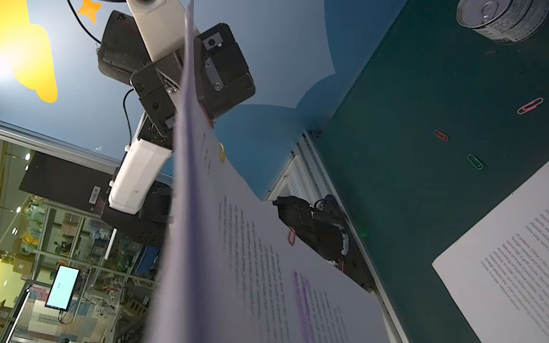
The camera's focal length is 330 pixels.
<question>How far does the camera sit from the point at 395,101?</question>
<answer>27.0 inches</answer>
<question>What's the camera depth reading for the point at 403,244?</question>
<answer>23.6 inches</answer>
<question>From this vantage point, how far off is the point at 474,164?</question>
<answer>20.8 inches</answer>
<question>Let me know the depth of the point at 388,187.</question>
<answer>25.7 inches</answer>
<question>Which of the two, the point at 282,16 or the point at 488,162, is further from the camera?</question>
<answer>The point at 282,16</answer>
